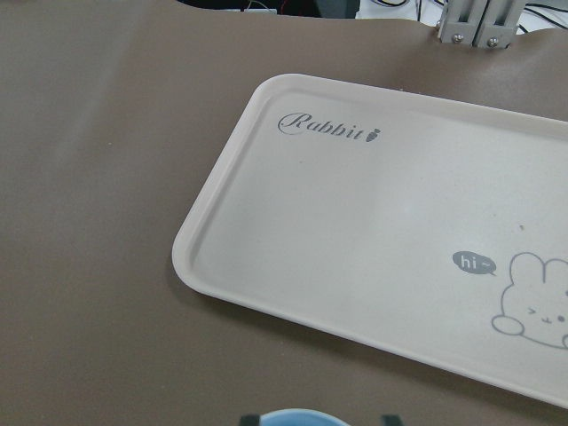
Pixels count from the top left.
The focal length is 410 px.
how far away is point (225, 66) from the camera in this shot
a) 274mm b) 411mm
b

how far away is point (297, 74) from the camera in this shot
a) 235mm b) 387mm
b

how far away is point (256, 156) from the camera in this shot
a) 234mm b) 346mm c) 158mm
b

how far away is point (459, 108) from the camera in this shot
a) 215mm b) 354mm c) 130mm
b

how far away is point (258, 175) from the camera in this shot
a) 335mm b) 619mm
a

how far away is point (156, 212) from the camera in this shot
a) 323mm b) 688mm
a

